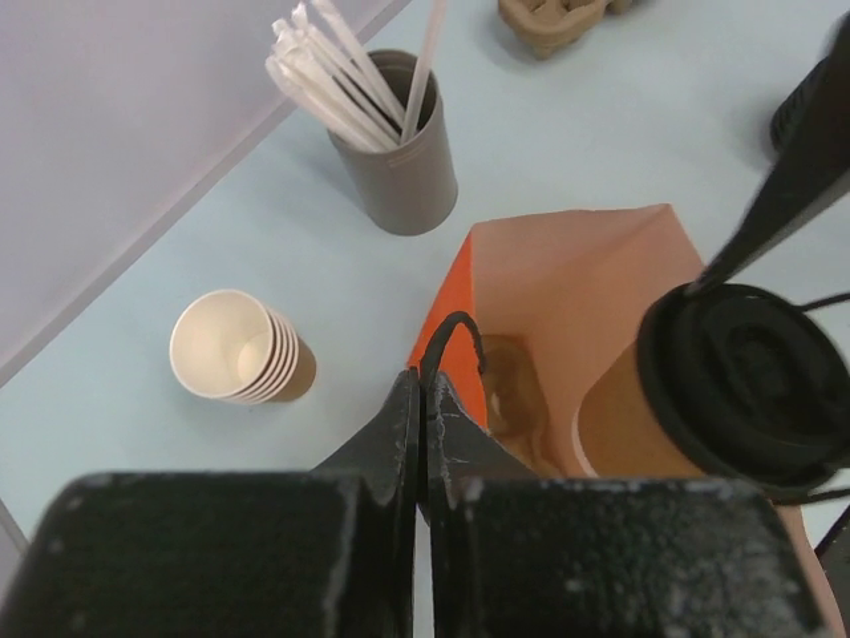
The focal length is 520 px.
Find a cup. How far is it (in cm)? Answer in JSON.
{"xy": [234, 351], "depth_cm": 48.8}
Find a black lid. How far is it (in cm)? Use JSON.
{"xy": [745, 382], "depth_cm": 19.0}
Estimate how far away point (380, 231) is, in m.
0.57
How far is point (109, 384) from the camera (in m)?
0.57
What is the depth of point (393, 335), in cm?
53.8
